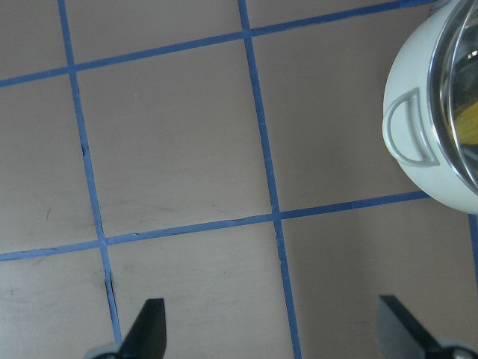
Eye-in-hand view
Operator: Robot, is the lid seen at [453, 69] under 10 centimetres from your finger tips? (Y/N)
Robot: N
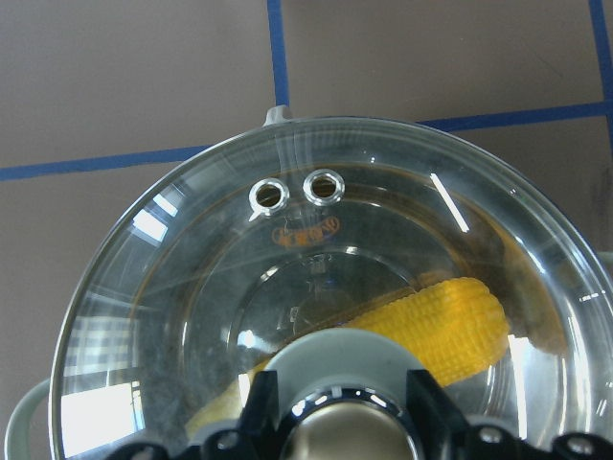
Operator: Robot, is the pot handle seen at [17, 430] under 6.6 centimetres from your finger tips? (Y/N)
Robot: N
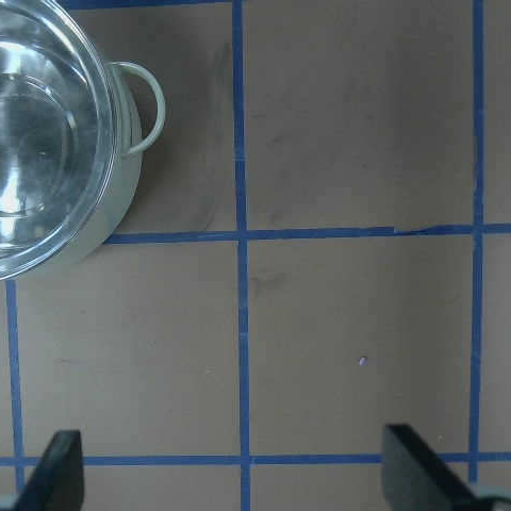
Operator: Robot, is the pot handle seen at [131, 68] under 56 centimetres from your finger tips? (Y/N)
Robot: Y
